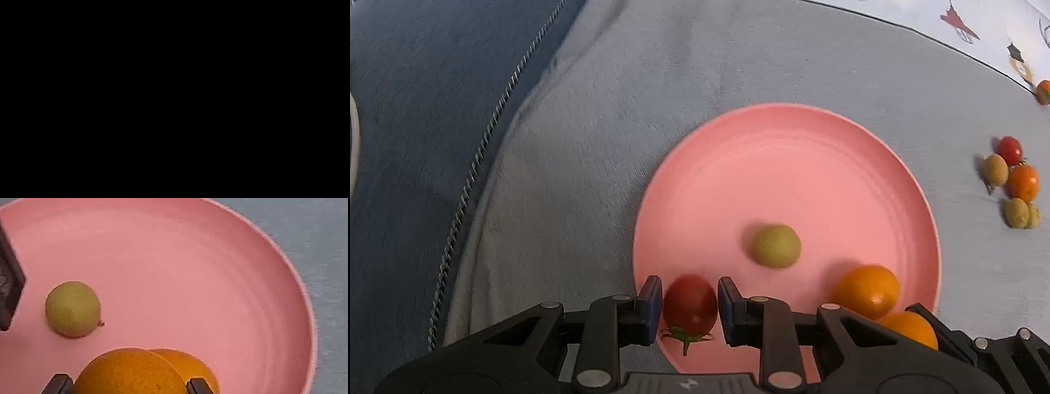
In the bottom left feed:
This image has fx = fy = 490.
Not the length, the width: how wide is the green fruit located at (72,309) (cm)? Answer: Roughly 2.7 centimetres.
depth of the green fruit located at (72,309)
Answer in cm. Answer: Roughly 22.5 centimetres.
